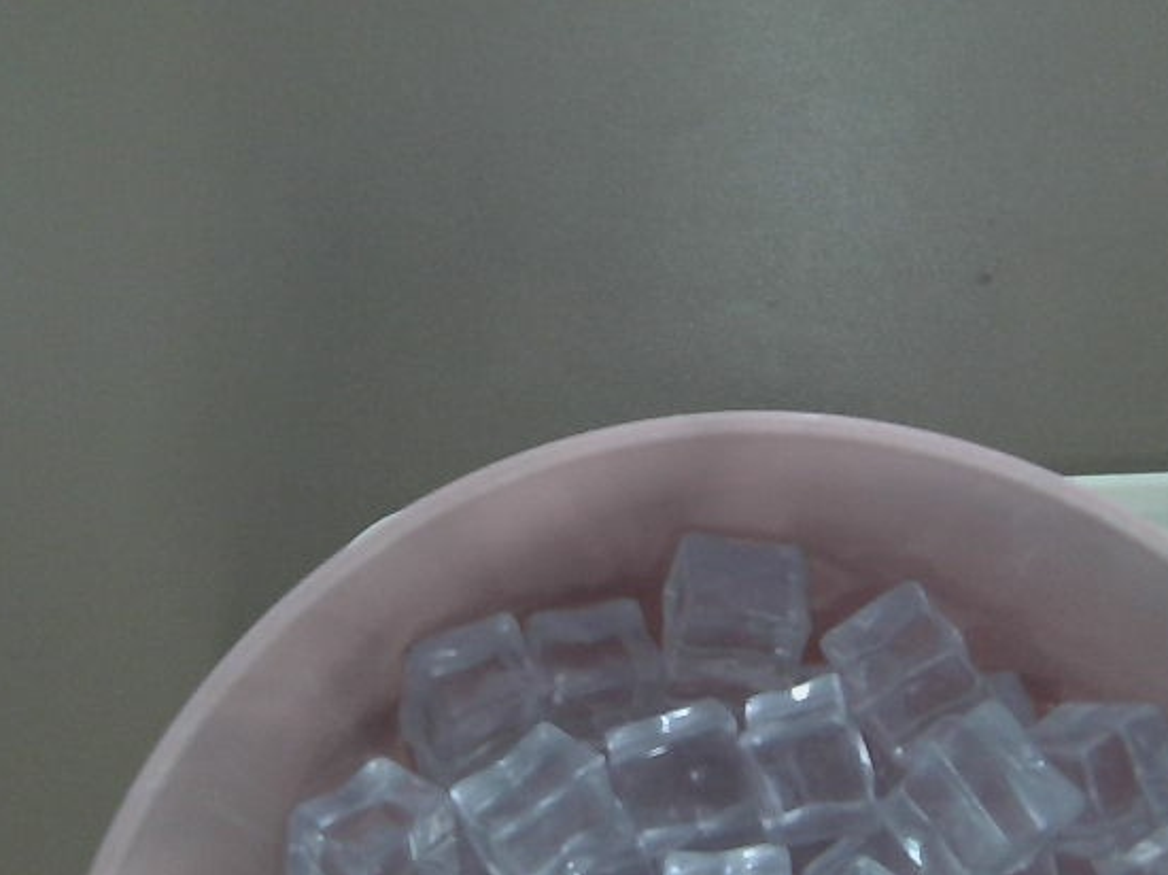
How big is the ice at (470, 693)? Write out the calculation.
Real span ≈ 2.8 cm
Opposite edges: (401, 730), (531, 662)
Span in pixels = √((531 - 401)² + (730 - 662)²) = 147 px
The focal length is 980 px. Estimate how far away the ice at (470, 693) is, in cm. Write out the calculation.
Depth = focal length · real span / span in pixels = 980 · 2.8 / 147 = 18.7 cm
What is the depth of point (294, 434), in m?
0.26
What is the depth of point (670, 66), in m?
0.27
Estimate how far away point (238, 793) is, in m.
0.16
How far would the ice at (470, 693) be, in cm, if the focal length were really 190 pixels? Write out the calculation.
Depth = focal length · real span / span in pixels = 190 · 2.8 / 147 = 3.6 cm
